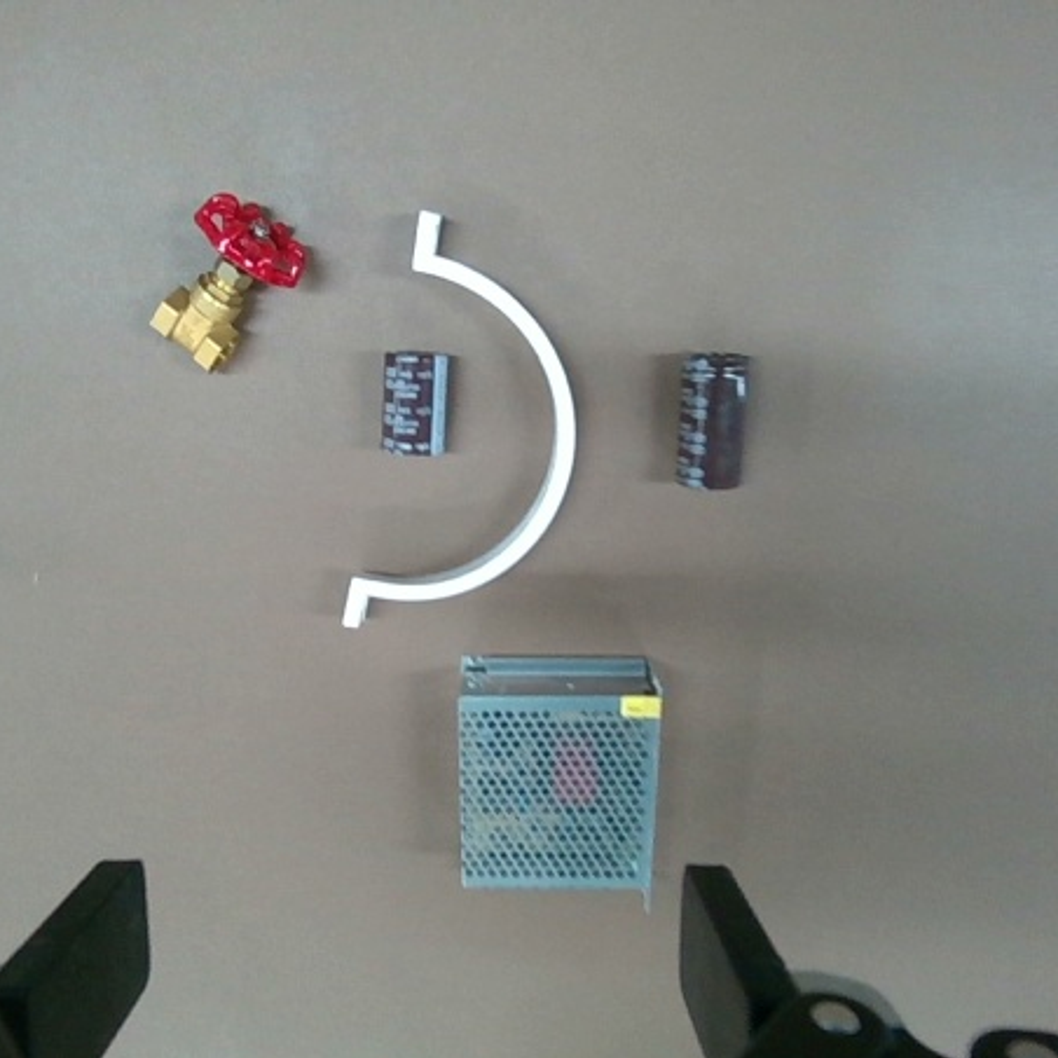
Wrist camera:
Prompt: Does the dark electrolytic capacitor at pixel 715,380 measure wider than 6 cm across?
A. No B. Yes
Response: A

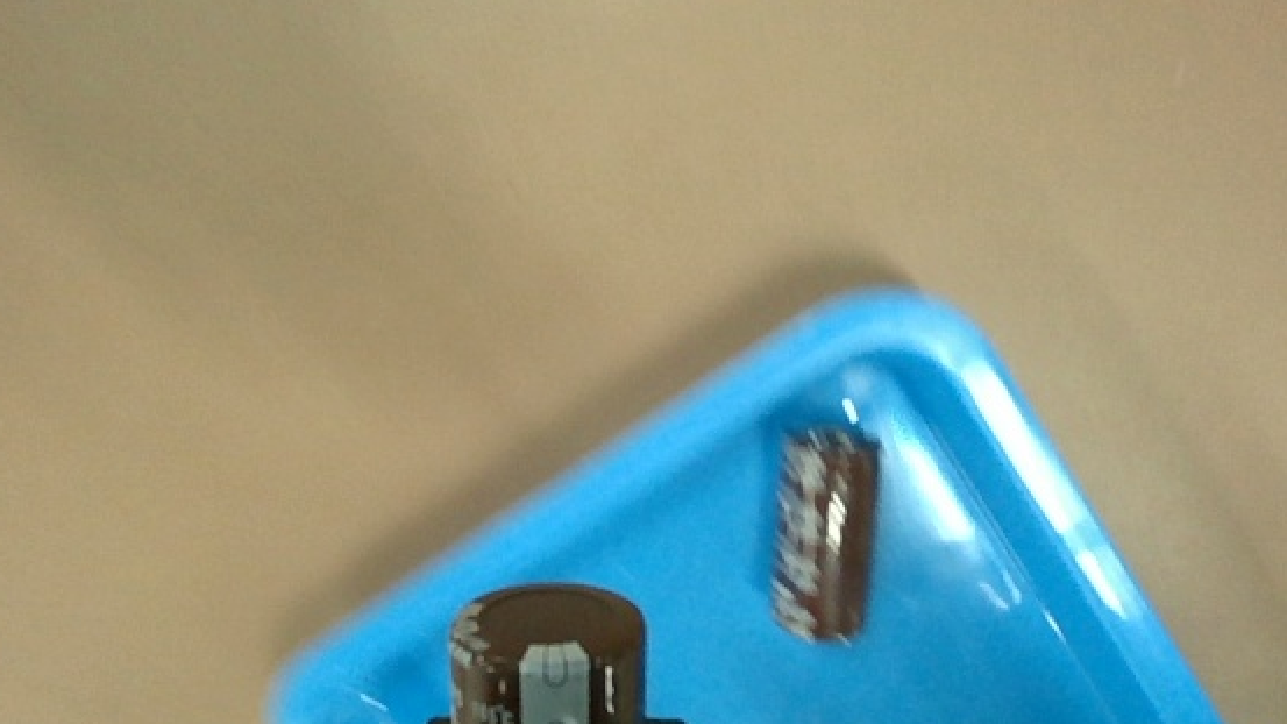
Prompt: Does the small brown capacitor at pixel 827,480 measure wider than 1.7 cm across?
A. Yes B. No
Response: A

